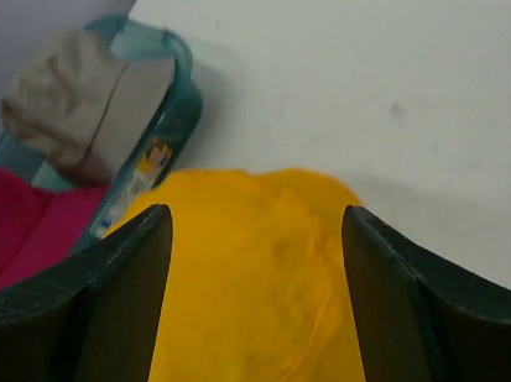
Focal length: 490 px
Q1. Would shifting the gripper to the left, as the camera sees it, shrink its sideways misalignment with the grey hat @ (68,105)?
A1. Yes.

Q2. If a cloth is pulled across the picture starting from the left edge, which gets covered first: the grey hat @ (68,105) or the yellow hat @ (248,322)?
A2. The grey hat.

Q3. If you read the image row by row starting at the top edge, which of the yellow hat @ (248,322) or the grey hat @ (68,105) comes up first?
A3. The grey hat.

Q4. If a loop walks image rows from top to bottom, which of the yellow hat @ (248,322) or the grey hat @ (68,105) does it hit last?
A4. The yellow hat.

